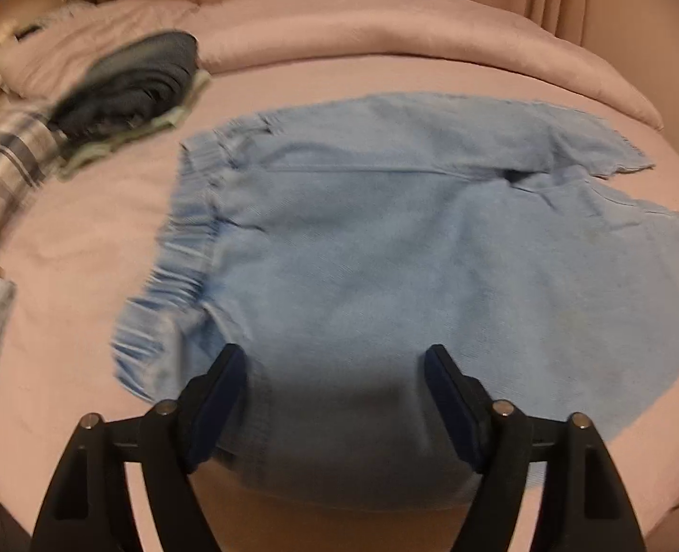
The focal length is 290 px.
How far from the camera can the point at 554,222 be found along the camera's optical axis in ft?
0.500

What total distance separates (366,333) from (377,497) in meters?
0.071

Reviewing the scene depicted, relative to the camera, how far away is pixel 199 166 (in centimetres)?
19.0

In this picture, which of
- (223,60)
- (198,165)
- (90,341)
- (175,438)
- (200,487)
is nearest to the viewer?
(175,438)

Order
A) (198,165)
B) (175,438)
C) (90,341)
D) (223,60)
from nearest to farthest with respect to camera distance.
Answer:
(175,438) → (90,341) → (198,165) → (223,60)

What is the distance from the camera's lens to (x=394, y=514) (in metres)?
0.088

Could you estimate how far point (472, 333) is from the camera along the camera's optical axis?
121 millimetres

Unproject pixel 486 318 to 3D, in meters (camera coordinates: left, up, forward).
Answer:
(-0.068, -0.020, 0.123)

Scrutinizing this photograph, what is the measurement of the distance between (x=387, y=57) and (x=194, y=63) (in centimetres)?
27.6

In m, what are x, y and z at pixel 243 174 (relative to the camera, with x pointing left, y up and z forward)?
(0.062, 0.065, 0.174)

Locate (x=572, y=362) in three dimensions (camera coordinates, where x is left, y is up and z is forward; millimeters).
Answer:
(-118, -44, 109)

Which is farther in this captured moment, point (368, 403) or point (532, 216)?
point (532, 216)

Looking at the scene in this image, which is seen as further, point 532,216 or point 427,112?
point 427,112

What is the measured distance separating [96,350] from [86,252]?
0.088m

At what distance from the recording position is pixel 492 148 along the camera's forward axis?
0.178m

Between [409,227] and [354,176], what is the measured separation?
0.146 feet

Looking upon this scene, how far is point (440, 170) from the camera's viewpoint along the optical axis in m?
0.168

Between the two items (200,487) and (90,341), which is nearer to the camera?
(200,487)

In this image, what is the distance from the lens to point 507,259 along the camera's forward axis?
138 mm

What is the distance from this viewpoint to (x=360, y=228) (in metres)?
0.151

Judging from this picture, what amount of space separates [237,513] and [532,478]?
0.425ft

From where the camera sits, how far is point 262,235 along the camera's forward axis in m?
0.153

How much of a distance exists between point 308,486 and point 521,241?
16.3 centimetres
